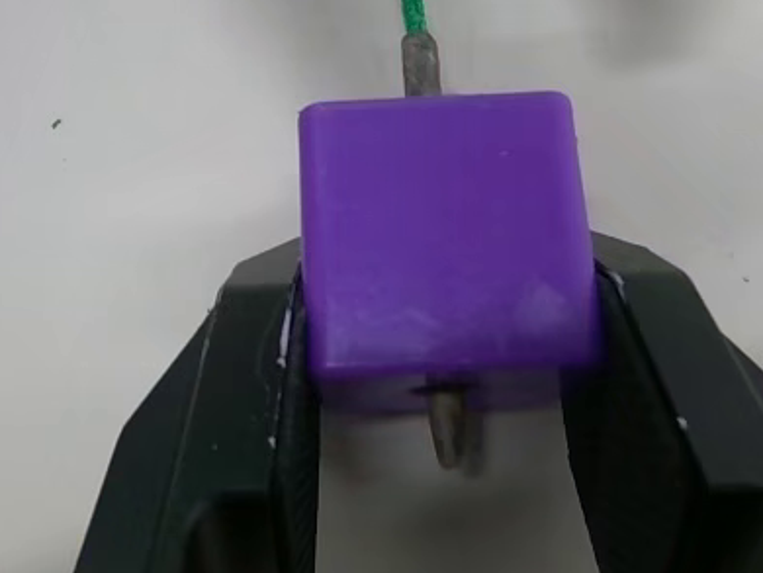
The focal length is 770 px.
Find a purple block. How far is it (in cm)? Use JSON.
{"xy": [447, 249], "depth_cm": 7.5}
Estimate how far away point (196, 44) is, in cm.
11.6
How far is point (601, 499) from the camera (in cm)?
7.3
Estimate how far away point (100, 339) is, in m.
0.10
